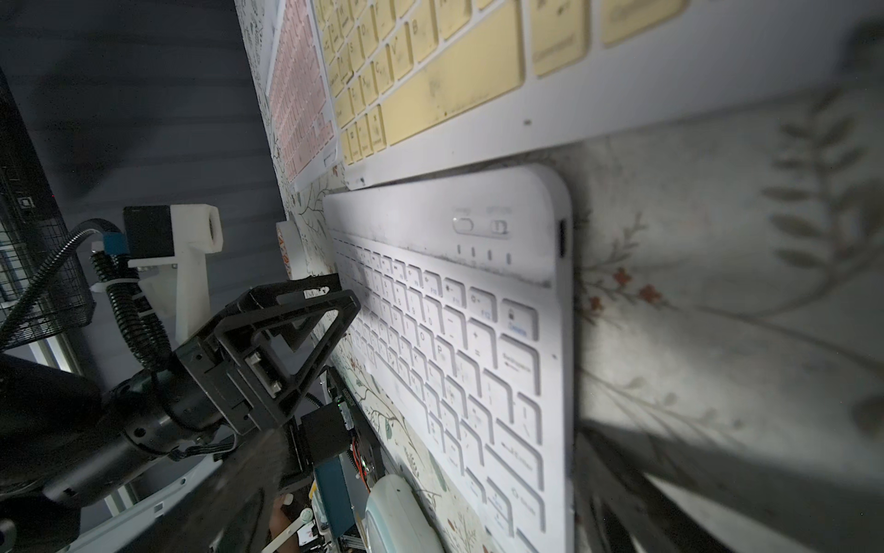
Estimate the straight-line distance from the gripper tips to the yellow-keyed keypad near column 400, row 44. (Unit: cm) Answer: 13.3
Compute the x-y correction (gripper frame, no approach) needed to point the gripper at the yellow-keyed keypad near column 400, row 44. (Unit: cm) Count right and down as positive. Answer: (-1.2, -10.7)
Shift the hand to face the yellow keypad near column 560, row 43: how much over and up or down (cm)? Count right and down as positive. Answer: (2.7, -9.9)
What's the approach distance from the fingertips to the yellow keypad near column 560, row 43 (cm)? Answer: 1.7
